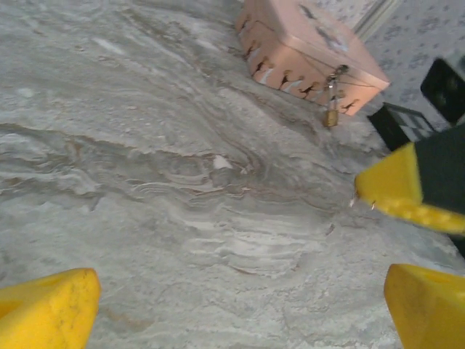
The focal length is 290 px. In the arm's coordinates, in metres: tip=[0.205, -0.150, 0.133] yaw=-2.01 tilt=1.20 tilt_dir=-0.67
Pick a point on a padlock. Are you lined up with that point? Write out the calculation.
Padlock: pixel (331, 115)
Spot straight below the gripper: (140, 340)
Gap right in the picture ≈ 0.229 m
Gap up in the picture ≈ 0.338 m
Picture right, in the arm's axes = (cos(yaw), sin(yaw)) = (cos(-2.01), sin(-2.01)) = (-0.425, -0.905)
Picture up, in the arm's axes = (-sin(yaw), cos(yaw)) = (0.905, -0.425)
Move = gap right × picture right + gap up × picture up = 0.229 × (-0.425, -0.905) + 0.338 × (0.905, -0.425) = (0.209, -0.351) m
Goal = tip + move = (0.205, -0.150) + (0.209, -0.351) = (0.414, -0.501) m
Length of the move = √(0.209² + (-0.351)²) = 0.409 m
Lined up (within 0.02 m)? 0.409 ≥ 0.02, so no
